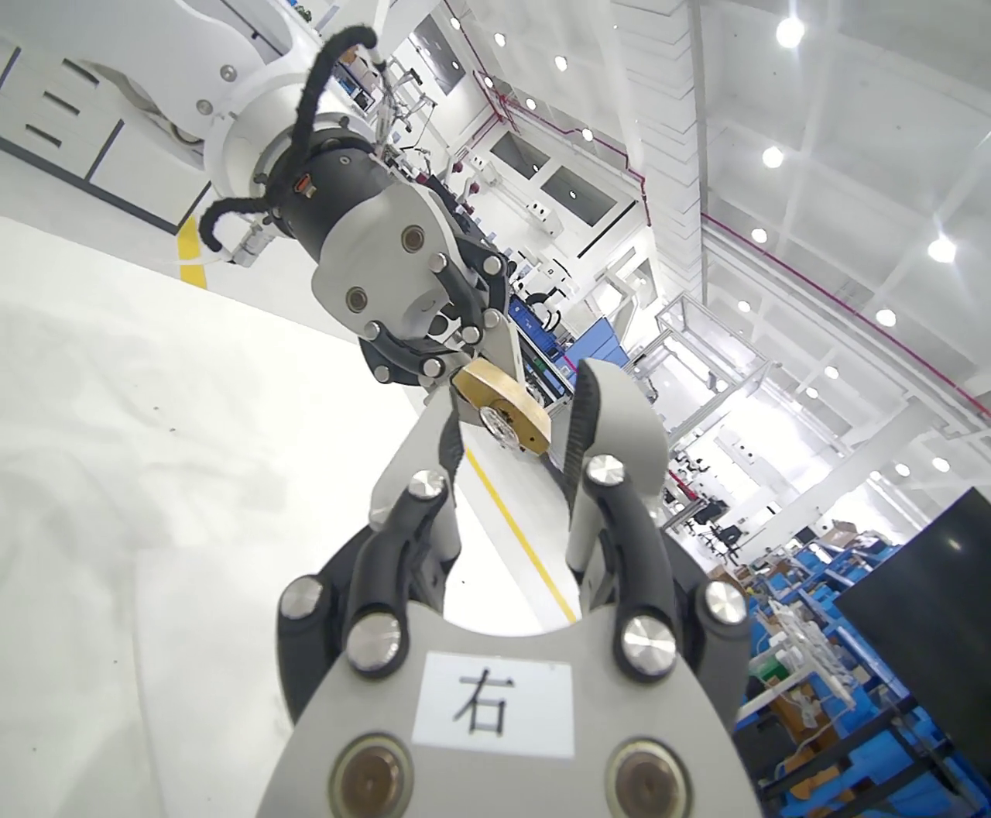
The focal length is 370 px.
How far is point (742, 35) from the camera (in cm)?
311.0
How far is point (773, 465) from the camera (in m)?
5.090
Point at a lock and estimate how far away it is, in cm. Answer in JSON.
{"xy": [502, 400], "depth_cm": 14.7}
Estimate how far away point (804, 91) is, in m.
3.016
